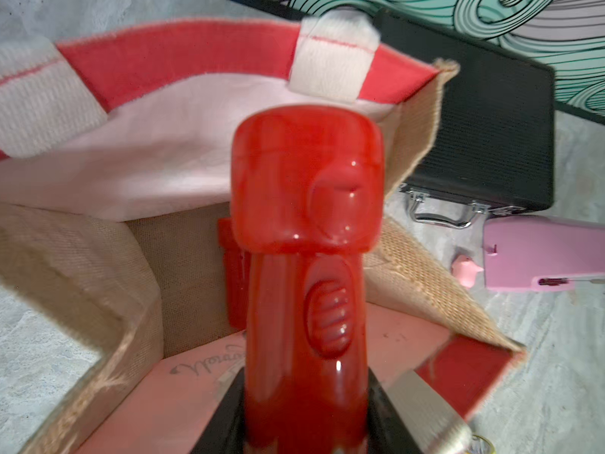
Input: How far away from the viewer does the red flashlight near (306, 235) sit? Answer in a sentence.
Output: It's about 6.4 centimeters away.
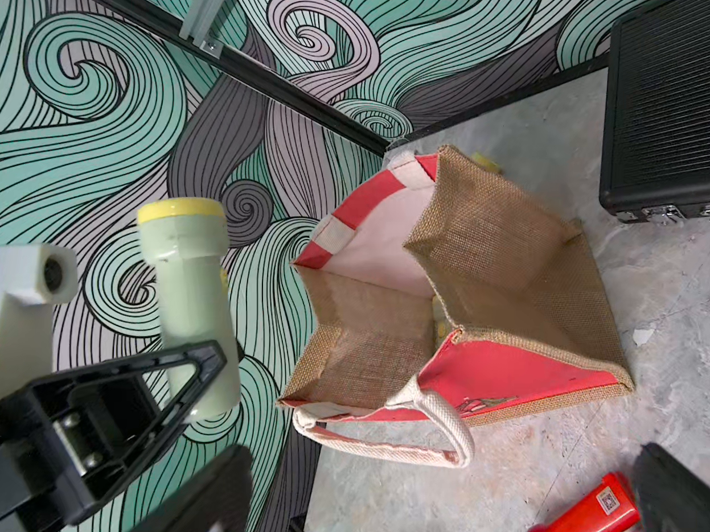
Input: How far away from the viewer does the pale green flashlight near (188, 289) sit? Answer in a sentence.
Output: It's about 25.6 centimeters away.
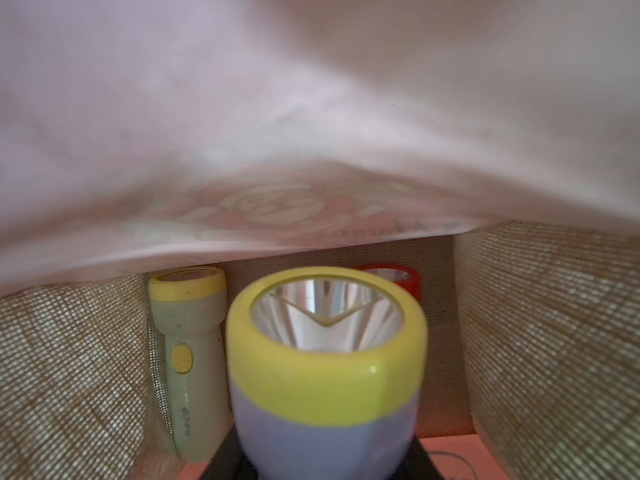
Input: How far away from the viewer does the spot at pixel (298, 434) sit? Answer in a sentence.
Output: It's about 5.1 centimeters away.
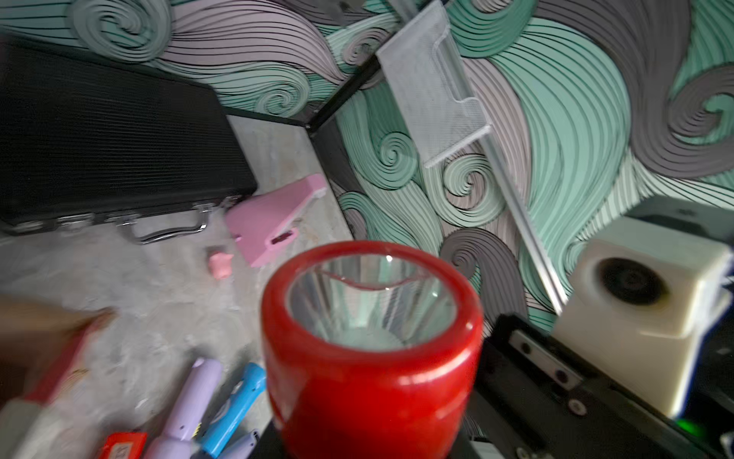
Input: How far away from the viewer does the pink metronome near (274, 218) sit? Answer in a sentence.
Output: It's about 42.7 centimeters away.
